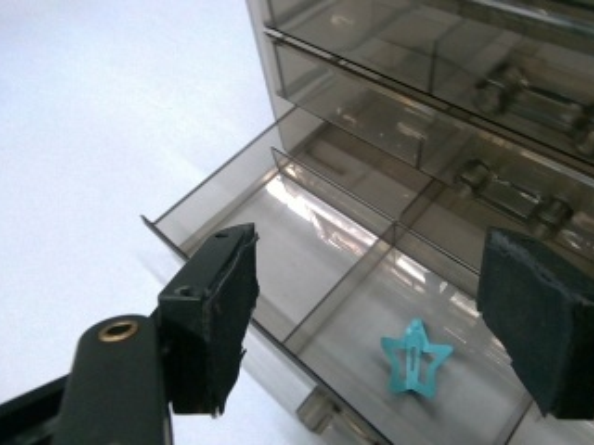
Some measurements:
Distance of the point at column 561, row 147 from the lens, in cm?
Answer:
roughly 10.1 cm
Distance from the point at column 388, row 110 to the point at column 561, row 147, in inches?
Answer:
roughly 2.4 in
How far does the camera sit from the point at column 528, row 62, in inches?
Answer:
roughly 3.8 in
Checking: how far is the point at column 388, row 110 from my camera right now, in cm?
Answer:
roughly 14.4 cm
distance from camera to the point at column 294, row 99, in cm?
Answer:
roughly 18.1 cm
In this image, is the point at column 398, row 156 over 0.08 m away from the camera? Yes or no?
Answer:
yes
